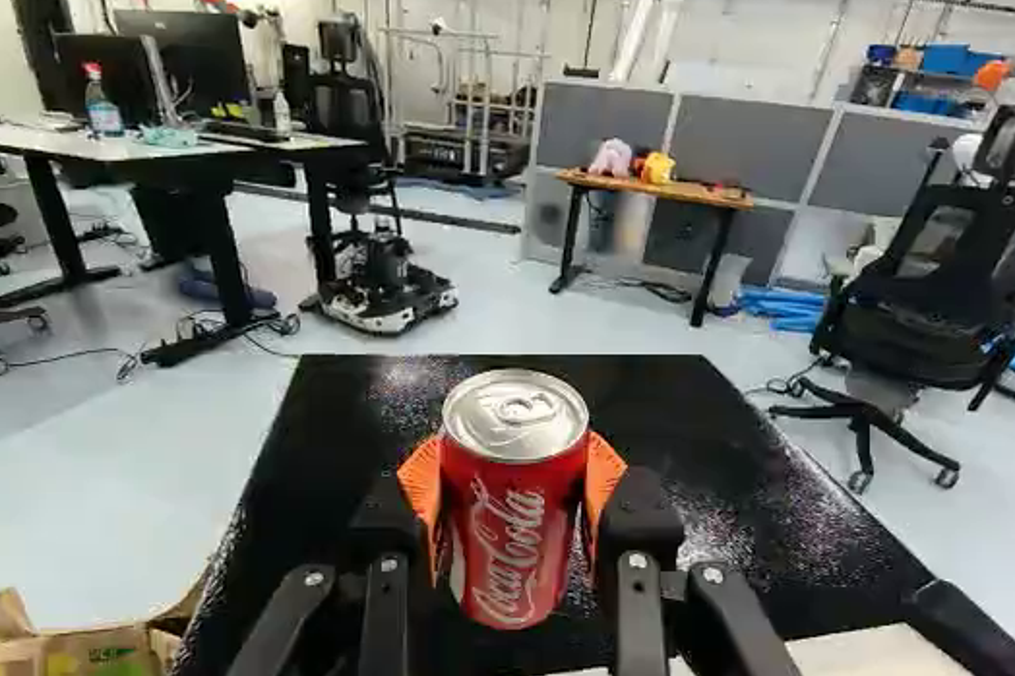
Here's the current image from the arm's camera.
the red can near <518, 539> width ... 4 cm
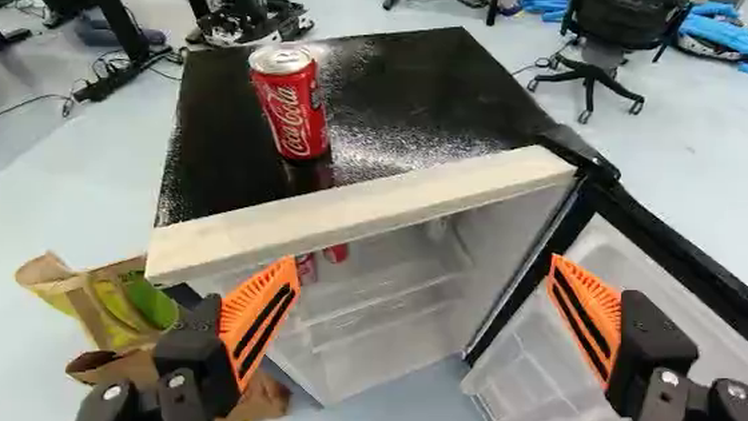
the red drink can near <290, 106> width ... 6 cm
